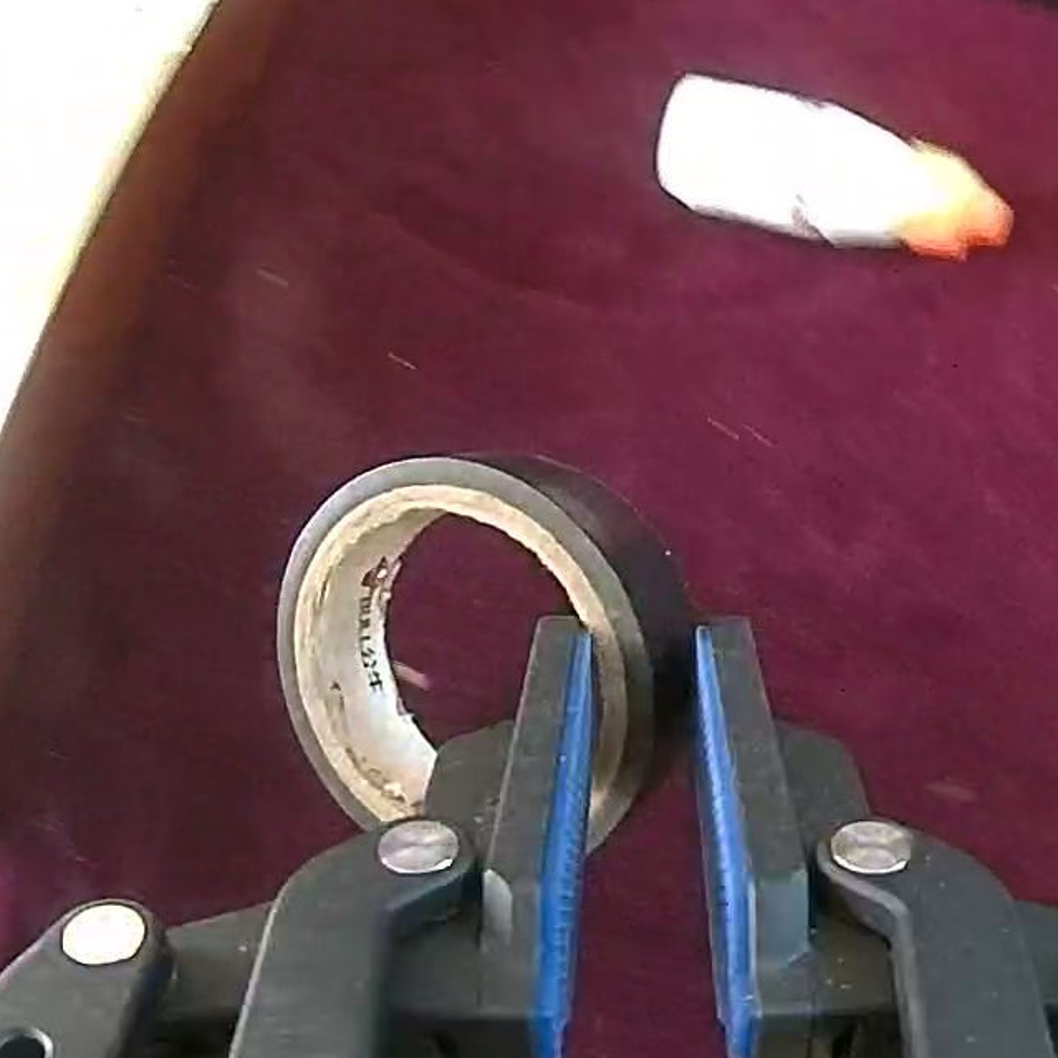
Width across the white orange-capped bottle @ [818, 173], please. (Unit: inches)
around 1.1 inches

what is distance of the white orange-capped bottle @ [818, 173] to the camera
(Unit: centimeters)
around 20.4 centimeters

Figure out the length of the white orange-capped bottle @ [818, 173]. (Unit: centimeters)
around 7.7 centimeters

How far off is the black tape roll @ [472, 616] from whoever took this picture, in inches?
around 7.9 inches

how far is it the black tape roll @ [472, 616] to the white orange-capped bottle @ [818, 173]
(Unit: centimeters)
around 11.5 centimeters

